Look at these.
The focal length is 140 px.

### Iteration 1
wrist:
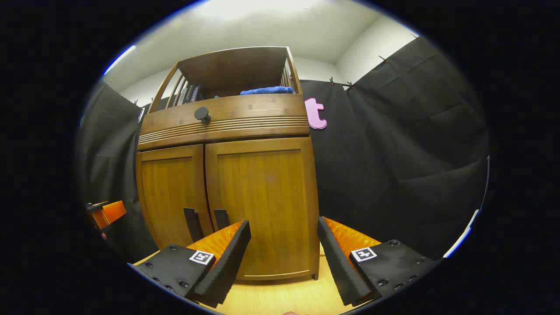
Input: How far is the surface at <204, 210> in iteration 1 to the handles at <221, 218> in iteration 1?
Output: 62 mm
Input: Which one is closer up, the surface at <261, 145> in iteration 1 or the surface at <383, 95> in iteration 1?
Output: The surface at <261, 145> in iteration 1

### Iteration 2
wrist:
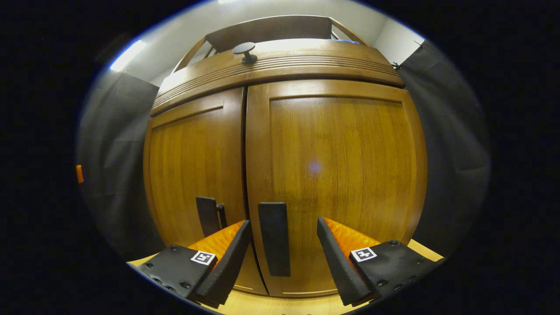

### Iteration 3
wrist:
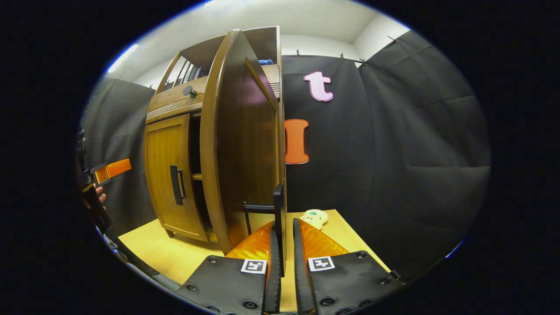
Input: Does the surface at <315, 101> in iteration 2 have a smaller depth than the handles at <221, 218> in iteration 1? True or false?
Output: True

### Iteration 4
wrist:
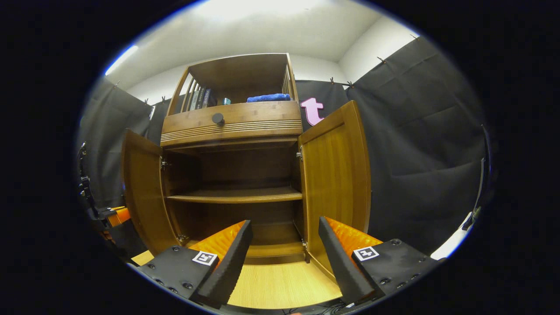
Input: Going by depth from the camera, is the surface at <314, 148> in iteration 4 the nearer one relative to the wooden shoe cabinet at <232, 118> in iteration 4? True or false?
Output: True
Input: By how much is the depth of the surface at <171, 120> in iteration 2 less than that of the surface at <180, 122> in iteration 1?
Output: 131 mm
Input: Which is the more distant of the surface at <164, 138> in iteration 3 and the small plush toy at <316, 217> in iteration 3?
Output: The small plush toy at <316, 217> in iteration 3
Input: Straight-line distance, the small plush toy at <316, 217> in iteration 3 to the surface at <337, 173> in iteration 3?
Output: 360 mm
